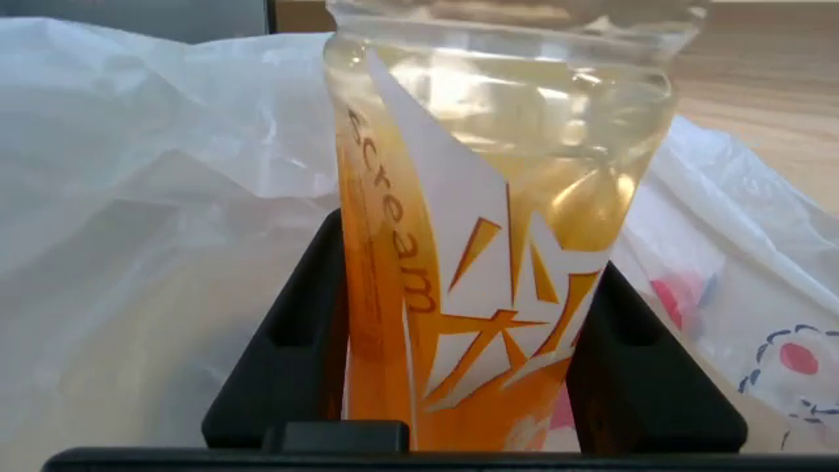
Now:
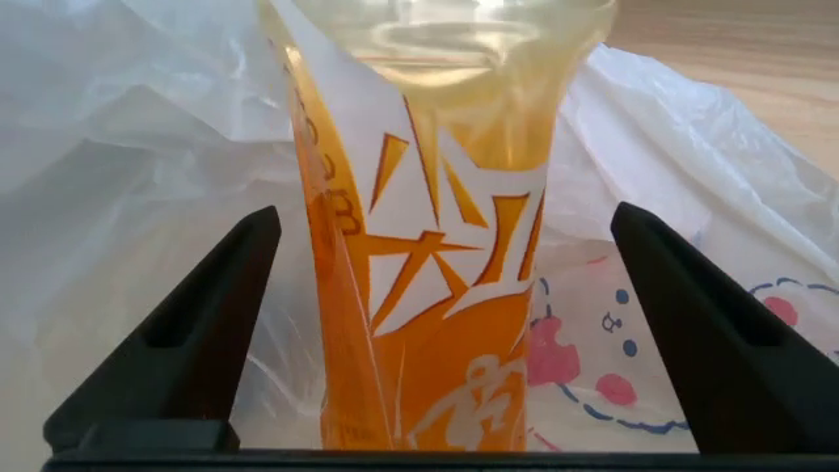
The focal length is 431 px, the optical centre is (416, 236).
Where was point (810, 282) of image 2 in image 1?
[828, 329]
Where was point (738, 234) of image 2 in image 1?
[753, 278]
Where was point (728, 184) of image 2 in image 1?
[741, 229]
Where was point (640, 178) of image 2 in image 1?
[653, 223]
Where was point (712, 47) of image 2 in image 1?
[717, 84]
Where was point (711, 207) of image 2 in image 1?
[724, 252]
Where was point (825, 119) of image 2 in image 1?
[831, 153]
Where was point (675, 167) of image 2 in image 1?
[688, 212]
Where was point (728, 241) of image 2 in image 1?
[743, 285]
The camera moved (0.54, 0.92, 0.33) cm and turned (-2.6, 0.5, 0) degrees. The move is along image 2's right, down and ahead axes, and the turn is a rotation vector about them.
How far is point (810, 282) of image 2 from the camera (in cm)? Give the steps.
Match in image 1: (828, 329)
Lens distortion: small
With the camera's turn undone = (828, 329) rotated by (2.6, -0.5, 0) degrees = (817, 308)
Shift in y = 308 − 282 = 26 px
Pixels from centre = 308 − 236 = 72 px
Depth = (focal length × move down − pixels from centre × move ahead) ÷ shift = (431 × 0.92 − 72 × 0.33) ÷ 26 = (396.52 − 23.76) ÷ 26 = 372.76 ÷ 26 = 14.3 cm
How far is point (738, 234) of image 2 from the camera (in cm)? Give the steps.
Match in image 1: (753, 278)
Lens distortion: small
With the camera's turn undone = (753, 278) rotated by (2.6, -0.5, 0) degrees = (746, 258)
Shift in y = 258 − 234 = 24 px
Pixels from centre = 258 − 236 = 22 px
Depth = (focal length × move down − pixels from centre × move ahead) ÷ shift = (431 × 0.92 − 22 × 0.33) ÷ 24 = (396.52 − 7.26) ÷ 24 = 389.26 ÷ 24 = 16.2 cm
